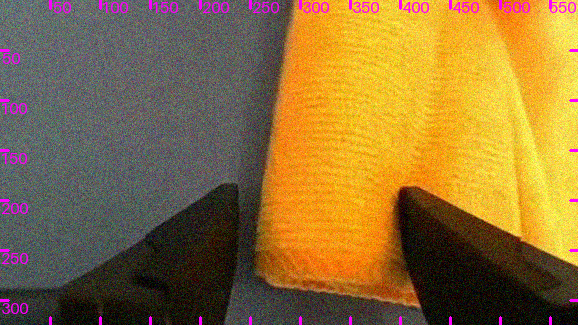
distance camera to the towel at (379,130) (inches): 4.2
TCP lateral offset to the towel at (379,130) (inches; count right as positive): 0.6
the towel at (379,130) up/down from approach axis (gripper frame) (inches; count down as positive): -0.7
